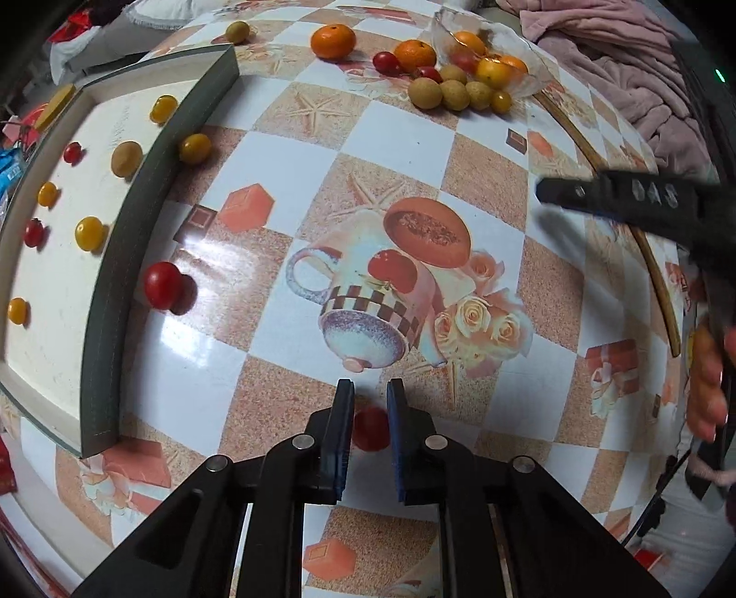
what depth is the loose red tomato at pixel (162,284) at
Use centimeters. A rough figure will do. 11 cm, roughly.
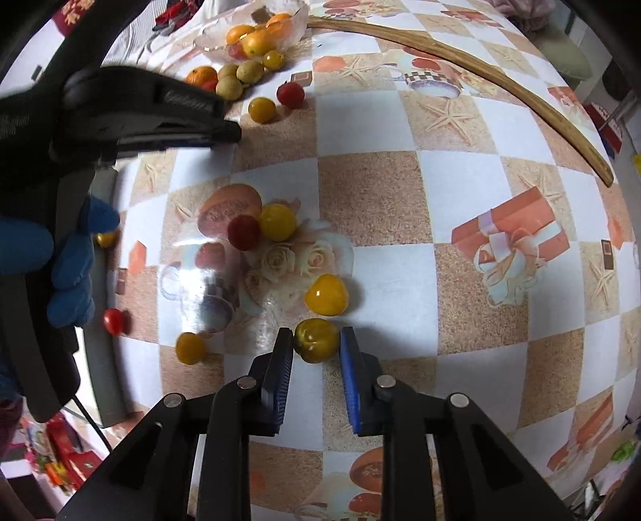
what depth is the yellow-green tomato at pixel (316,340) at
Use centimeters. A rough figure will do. 11 cm, roughly.
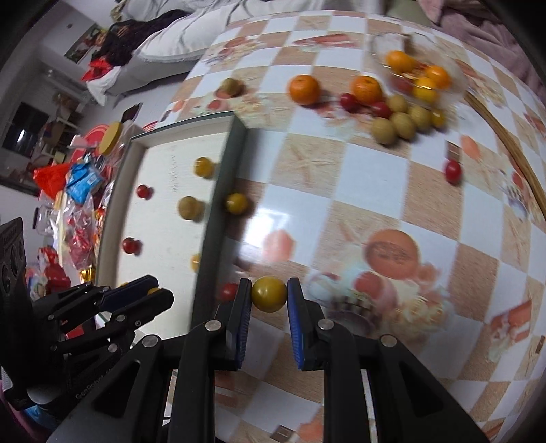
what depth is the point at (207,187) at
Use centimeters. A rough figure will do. 23 cm, roughly.
